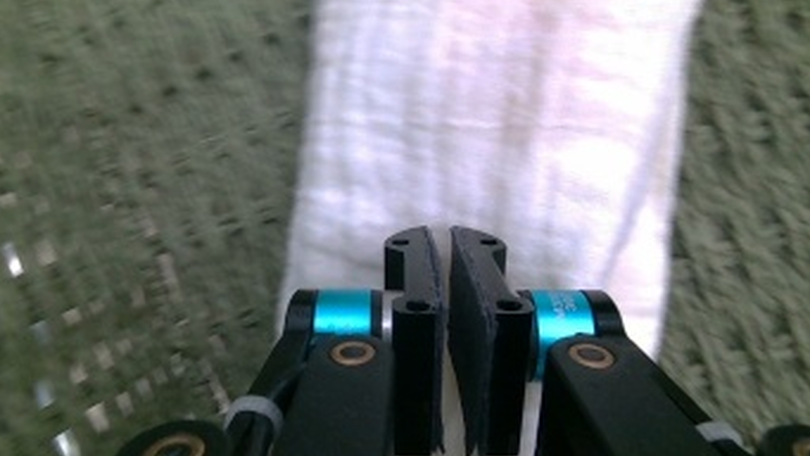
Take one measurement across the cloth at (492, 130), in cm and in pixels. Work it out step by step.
Actual size ≈ 9.5 cm
Opposite edges: (309, 105), (678, 157)
Size in pixels = √((678 - 309)² + (157 - 105)²) = 373 px
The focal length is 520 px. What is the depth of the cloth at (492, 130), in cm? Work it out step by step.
Depth = focal length · actual size / size in pixels = 520 · 9.5 / 373 = 13.2 cm
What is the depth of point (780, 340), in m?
0.131
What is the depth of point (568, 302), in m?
0.084
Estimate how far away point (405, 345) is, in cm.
8.0
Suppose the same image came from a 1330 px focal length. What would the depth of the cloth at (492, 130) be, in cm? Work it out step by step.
Depth = focal length · actual size / size in pixels = 1330 · 9.5 / 373 = 33.9 cm
